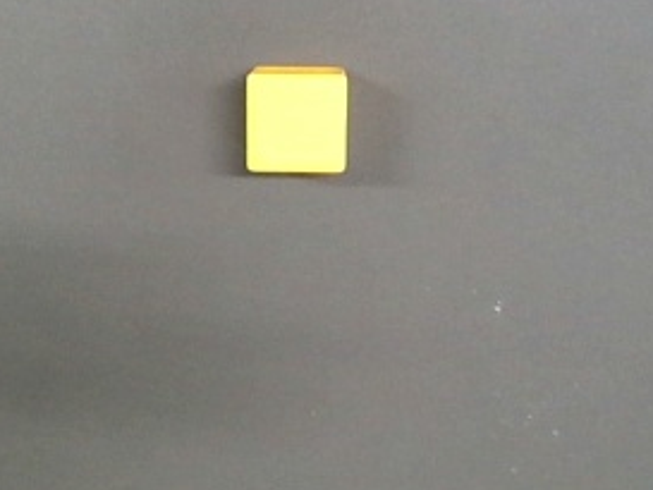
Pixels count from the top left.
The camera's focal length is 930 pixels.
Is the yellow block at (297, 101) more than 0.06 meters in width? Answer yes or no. no
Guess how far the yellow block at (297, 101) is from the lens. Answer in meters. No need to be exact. Maybe 0.46 meters.
